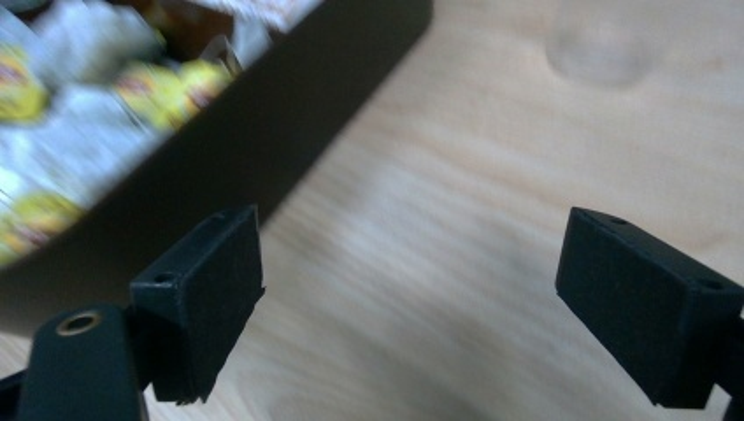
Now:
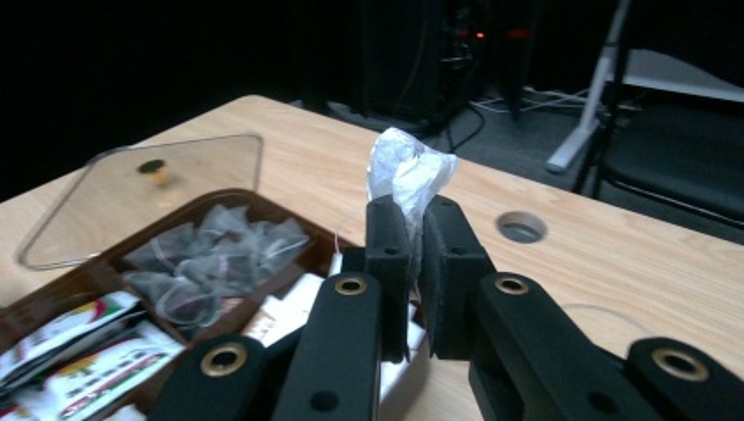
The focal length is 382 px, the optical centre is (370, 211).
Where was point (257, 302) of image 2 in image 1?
out of view
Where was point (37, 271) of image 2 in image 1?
out of view
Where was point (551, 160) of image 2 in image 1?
out of view
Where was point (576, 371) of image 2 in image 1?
on the gripper
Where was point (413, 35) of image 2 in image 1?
out of view
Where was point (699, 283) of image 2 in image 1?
out of view
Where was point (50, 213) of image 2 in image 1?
out of view
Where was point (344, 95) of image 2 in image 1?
out of view
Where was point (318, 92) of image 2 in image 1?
out of view
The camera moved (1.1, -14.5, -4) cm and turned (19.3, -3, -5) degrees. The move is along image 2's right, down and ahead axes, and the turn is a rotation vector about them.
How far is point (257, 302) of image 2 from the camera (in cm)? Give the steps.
Same point in image 1: out of view, so can't triangulate
Depth ≈ 28.1 cm
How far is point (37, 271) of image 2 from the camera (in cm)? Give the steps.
Same point in image 1: out of view, so can't triangulate
Depth ≈ 38.9 cm
